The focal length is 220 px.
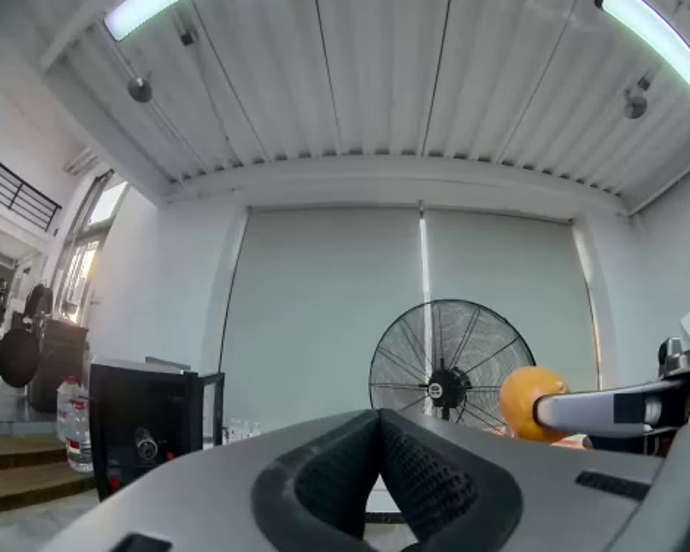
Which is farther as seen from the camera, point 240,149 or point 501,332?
point 240,149

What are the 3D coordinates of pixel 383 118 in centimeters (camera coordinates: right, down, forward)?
(28.7, -134.2, 168.9)

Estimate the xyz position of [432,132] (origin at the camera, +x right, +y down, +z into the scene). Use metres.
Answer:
(0.726, -1.292, 1.731)

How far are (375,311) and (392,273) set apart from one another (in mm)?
383

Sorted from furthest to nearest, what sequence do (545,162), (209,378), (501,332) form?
(545,162)
(209,378)
(501,332)

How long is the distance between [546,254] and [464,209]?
1.01 meters

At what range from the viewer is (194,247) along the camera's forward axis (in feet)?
6.94

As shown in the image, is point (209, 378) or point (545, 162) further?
point (545, 162)

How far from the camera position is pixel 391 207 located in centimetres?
222.3

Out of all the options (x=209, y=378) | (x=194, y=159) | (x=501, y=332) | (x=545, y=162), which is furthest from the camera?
(x=194, y=159)

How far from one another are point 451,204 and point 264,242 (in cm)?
193.8

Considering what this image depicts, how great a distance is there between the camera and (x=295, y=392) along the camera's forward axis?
5.559 ft

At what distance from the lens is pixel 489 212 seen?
2.05 meters

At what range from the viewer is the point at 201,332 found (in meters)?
1.75

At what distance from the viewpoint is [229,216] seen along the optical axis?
2185 mm

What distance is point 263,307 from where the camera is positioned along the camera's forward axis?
6.603ft

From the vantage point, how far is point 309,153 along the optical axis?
2.14 meters

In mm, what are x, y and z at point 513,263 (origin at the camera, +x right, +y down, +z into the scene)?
(1605, -160, 1796)

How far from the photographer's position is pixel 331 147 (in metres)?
2.06

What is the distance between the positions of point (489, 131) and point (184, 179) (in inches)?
131.10

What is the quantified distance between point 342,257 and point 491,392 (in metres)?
1.64

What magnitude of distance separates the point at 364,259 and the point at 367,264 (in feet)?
0.21

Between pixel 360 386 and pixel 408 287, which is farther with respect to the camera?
pixel 408 287
